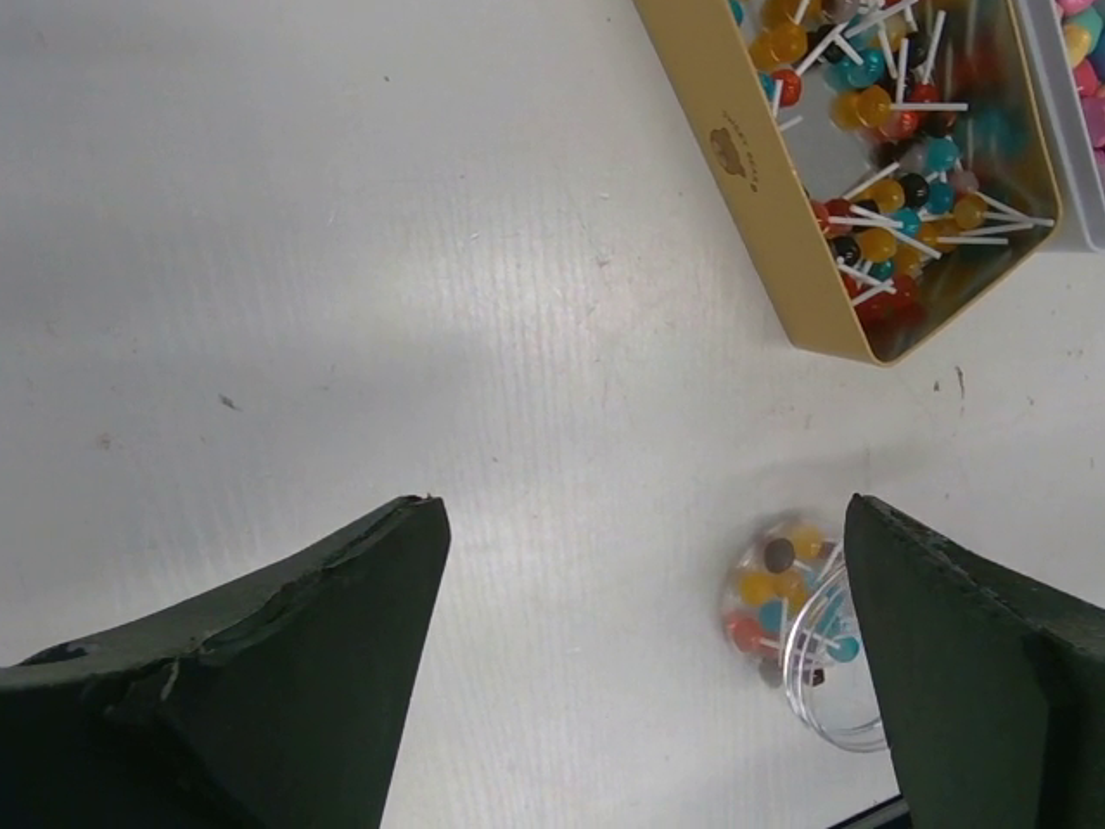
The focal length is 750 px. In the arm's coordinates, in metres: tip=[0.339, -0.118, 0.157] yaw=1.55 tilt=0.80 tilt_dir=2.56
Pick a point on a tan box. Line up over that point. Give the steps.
Tan box: pixel (696, 37)
Spot straight below the gripper: (462, 398)
Offset right in the image ≈ 0.075 m
Offset up in the image ≈ 0.120 m
Image right, in the arm's axes = (cos(yaw), sin(yaw)) = (cos(1.55), sin(1.55)) = (0.021, 1.000)
Image up, in the arm's axes = (-sin(yaw), cos(yaw)) = (-1.000, 0.021)
Move = offset right × image right + offset up × image up = 0.075 × (0.021, 1.000) + 0.120 × (-1.000, 0.021) = (-0.118, 0.078) m
New position = tip + move = (0.339, -0.118) + (-0.118, 0.078) = (0.221, -0.040) m
Length of the move = √((-0.118)² + 0.078²) = 0.141 m
Already lined up (within 0.02 m)? 0.141 ≥ 0.02, so no
